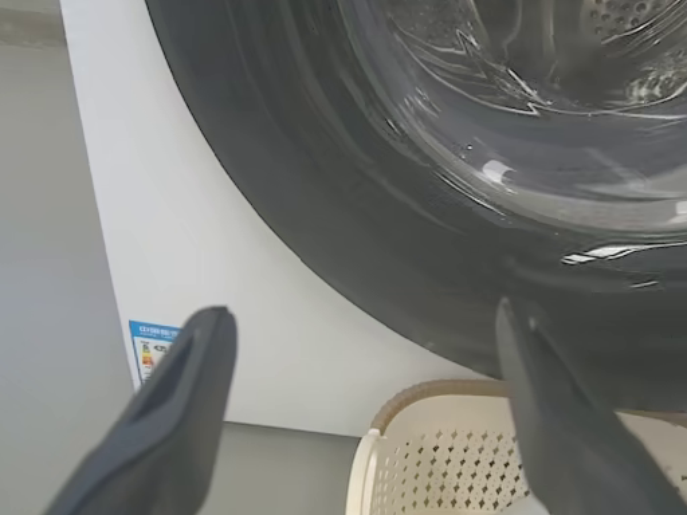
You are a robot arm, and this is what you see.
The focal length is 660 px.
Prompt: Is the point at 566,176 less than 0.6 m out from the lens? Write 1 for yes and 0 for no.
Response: 1

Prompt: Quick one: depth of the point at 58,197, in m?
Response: Roughly 0.862 m

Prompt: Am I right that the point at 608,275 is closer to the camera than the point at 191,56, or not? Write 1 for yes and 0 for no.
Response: 0

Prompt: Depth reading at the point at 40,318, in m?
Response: Roughly 0.707 m

